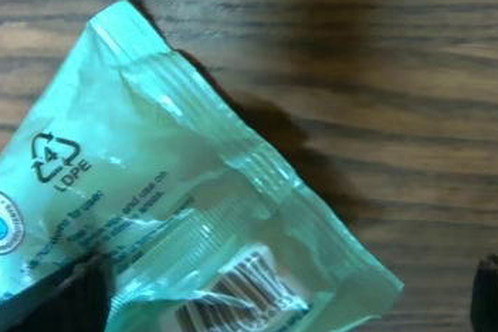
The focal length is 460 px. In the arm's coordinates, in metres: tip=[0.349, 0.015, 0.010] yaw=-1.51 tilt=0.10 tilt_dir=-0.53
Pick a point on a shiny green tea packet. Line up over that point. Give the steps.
Shiny green tea packet: at (135, 176)
Spot straight below the gripper: (283, 251)
Offset right in the picture ~ -0.030 m
Offset up in the picture ~ 0.020 m
Picture right, in the arm's axes = (cos(yaw), sin(yaw)) = (cos(-1.51), sin(-1.51)) = (0.061, -0.998)
Picture up, in the arm's axes = (-sin(yaw), cos(yaw)) = (0.998, 0.061)
Move = offset right * picture right + offset up * picture up = -0.030 * (0.061, -0.998) + 0.020 * (0.998, 0.061) = (0.018, 0.031) m
New position = tip + move = (0.349, 0.015) + (0.018, 0.031) = (0.367, 0.046) m
Length of the move = sqrt(0.018**2 + 0.031**2) = 0.036 m
Already lined up (within 0.02 m)? 0.036 >= 0.02, so no
